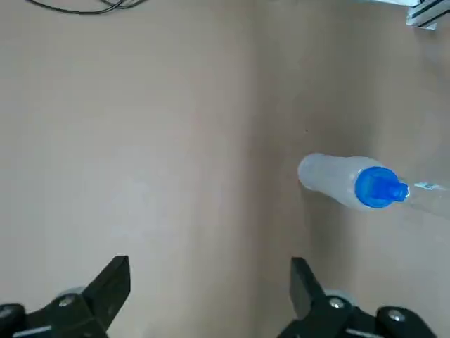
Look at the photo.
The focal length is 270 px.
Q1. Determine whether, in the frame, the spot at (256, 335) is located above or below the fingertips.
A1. In the frame, the spot at (256, 335) is below the fingertips.

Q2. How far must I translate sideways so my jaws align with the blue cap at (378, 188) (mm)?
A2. It's 224 millimeters to the right.

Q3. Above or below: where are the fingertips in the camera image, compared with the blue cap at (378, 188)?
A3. The fingertips appear below the blue cap at (378, 188) in the camera image.

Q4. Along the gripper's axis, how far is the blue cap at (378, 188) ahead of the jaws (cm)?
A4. 24.1 centimeters ahead.

